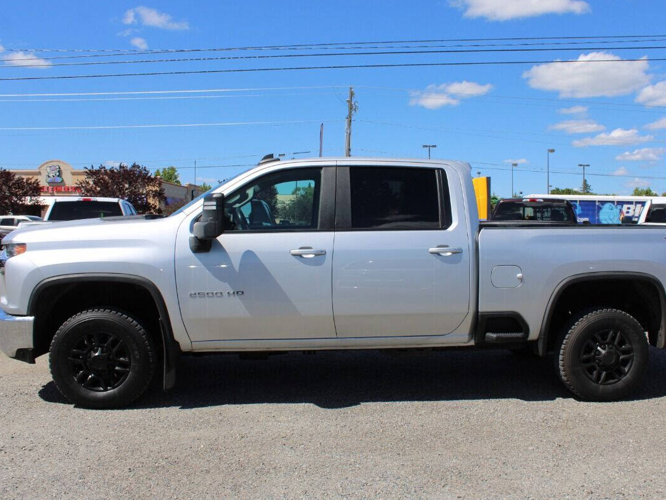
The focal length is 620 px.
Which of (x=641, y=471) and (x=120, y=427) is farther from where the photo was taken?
(x=120, y=427)

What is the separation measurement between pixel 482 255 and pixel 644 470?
1874 mm

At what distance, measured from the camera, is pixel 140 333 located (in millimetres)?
4853

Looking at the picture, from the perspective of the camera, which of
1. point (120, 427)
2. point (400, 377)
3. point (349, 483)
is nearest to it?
point (349, 483)

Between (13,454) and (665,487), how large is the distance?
13.2 ft

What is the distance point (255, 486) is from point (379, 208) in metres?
2.32

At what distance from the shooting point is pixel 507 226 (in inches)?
200

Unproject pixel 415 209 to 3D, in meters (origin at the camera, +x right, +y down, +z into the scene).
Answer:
(0.67, -0.32, 4.98)

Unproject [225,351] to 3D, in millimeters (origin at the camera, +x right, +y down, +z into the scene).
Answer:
(-853, 809, 4975)

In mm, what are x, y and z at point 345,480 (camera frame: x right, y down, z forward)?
(74, 1357, 3671)

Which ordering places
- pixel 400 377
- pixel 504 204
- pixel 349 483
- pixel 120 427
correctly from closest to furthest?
pixel 349 483 → pixel 120 427 → pixel 400 377 → pixel 504 204

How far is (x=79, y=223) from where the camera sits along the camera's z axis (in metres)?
5.03

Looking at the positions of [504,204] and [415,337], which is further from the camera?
[504,204]

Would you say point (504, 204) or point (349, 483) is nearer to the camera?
point (349, 483)

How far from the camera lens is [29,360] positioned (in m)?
4.98

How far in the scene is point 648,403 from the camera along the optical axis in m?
5.01

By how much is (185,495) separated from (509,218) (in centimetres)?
1054

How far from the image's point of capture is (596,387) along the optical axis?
497 cm

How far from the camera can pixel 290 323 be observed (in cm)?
483

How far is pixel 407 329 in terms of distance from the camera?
4.93 m

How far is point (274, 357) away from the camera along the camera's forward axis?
6.70m

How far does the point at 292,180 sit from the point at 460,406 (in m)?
2.27

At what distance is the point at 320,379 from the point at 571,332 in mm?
2282
